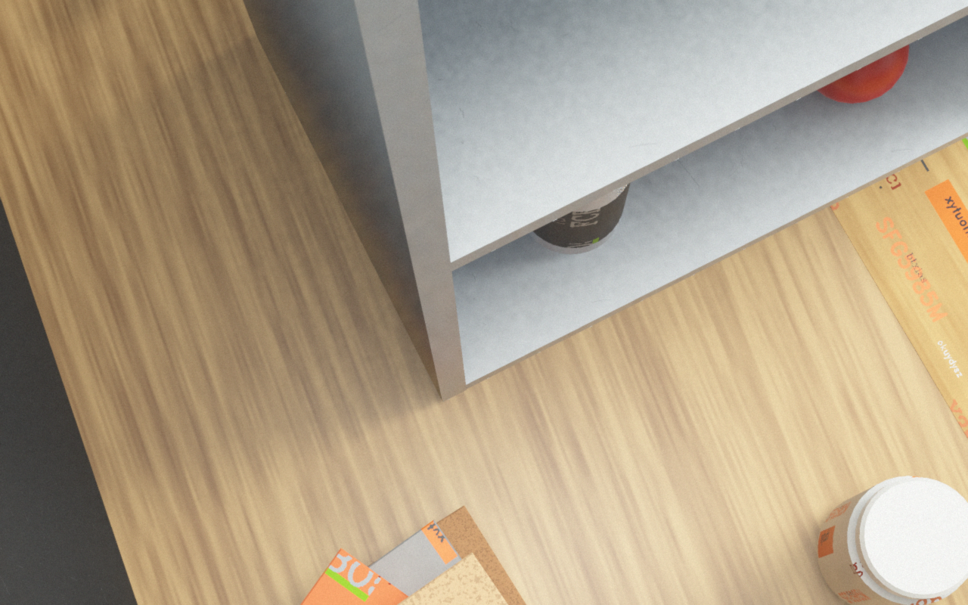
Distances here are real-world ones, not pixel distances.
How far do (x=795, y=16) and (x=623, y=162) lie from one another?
0.092 metres

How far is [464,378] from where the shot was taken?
94.3 centimetres

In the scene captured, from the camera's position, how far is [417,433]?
978 millimetres

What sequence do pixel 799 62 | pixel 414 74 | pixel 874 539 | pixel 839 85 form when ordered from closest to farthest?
pixel 414 74 < pixel 799 62 < pixel 874 539 < pixel 839 85

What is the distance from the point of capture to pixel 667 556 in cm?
96.3

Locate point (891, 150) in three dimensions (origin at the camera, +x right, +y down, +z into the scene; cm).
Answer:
(23.1, -8.6, 99.3)

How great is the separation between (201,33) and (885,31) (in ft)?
1.531

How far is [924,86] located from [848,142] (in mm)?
56

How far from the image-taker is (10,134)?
101.7 cm

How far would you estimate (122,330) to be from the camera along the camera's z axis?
99.2cm

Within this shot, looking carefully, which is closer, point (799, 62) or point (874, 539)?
point (799, 62)

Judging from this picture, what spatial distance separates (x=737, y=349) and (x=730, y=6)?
323mm

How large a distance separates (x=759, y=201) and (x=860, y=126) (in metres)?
0.073

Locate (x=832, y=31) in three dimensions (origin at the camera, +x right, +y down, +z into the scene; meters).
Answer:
(0.139, -0.108, 0.698)

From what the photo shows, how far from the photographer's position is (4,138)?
3.335 feet

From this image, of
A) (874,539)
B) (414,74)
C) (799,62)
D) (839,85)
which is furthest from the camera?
(839,85)

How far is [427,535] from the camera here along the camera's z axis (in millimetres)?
886

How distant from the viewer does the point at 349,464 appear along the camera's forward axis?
975 millimetres

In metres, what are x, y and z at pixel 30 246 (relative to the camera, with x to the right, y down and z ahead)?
(-0.259, -0.032, 1.003)

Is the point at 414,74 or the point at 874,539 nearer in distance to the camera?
the point at 414,74

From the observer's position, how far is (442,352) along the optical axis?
84.4 cm

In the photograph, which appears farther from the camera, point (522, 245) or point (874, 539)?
point (522, 245)

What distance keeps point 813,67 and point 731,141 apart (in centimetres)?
30.0
